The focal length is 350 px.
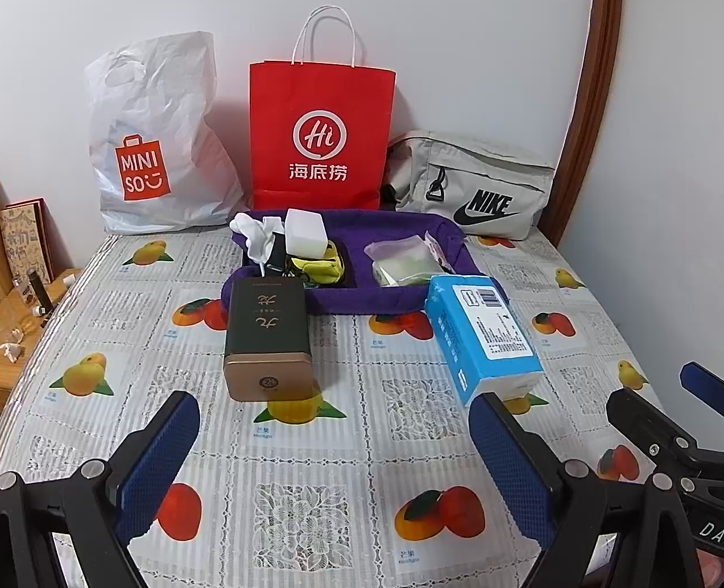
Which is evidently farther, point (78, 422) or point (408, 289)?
point (408, 289)

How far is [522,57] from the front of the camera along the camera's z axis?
56.8 cm

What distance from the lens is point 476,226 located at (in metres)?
0.64

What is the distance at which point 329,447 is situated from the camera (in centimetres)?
30.0

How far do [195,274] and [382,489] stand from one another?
371 millimetres

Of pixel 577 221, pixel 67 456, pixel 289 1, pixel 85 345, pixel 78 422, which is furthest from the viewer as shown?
pixel 577 221

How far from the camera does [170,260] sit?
469 millimetres

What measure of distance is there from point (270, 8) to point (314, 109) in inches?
9.37

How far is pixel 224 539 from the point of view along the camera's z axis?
21.4 centimetres

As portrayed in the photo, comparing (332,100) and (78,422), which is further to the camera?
(332,100)

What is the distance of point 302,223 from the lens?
458mm

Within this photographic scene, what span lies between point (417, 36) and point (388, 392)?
2.045ft

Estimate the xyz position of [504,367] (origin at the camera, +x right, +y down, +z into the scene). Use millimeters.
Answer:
(146, 73, 331)

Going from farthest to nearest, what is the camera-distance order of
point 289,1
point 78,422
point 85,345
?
point 289,1, point 85,345, point 78,422

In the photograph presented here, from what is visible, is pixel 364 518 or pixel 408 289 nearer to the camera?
pixel 364 518

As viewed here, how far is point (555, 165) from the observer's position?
2.467 feet

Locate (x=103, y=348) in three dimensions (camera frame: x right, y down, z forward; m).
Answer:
(-0.305, 0.064, 0.328)

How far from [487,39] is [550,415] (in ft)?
2.25

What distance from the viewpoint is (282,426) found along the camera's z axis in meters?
0.31

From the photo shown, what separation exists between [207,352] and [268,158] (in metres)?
0.34

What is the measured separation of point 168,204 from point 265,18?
14.97 inches

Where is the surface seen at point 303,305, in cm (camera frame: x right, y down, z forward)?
(-5.9, 1.2, 35.1)

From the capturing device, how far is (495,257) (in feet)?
2.00
